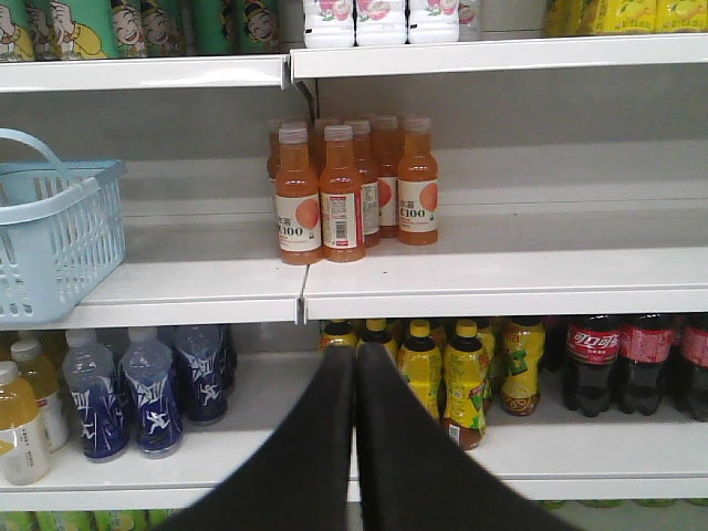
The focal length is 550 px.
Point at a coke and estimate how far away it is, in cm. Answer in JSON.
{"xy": [593, 334], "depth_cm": 86.7}
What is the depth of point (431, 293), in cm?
70.5
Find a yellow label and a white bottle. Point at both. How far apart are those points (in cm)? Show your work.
Yellow label: pixel (677, 16), depth ≈ 66.1 cm
White bottle: pixel (325, 21), depth ≈ 66.7 cm
Offset in the image plane ≈ 42.5 cm
Depth offset = 66.7 - 66.1 = 0.6 cm
Total distance = sqrt(offset in the image plane^2 + depth offset^2) = sqrt(42.5^2 + 0.6^2) = 42.5 cm
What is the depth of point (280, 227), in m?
0.804
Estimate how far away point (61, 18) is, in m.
0.625
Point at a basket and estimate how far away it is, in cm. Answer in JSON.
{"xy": [62, 237], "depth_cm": 65.5}
